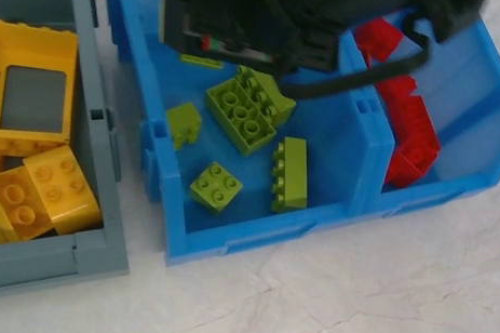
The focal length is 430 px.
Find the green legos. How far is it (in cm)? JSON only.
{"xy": [250, 111], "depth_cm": 37.3}
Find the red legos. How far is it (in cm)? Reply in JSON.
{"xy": [411, 134], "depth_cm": 41.4}
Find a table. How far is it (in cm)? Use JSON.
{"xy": [374, 295], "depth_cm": 38.2}
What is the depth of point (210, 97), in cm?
36.8
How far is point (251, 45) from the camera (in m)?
0.23
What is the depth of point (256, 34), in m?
0.22
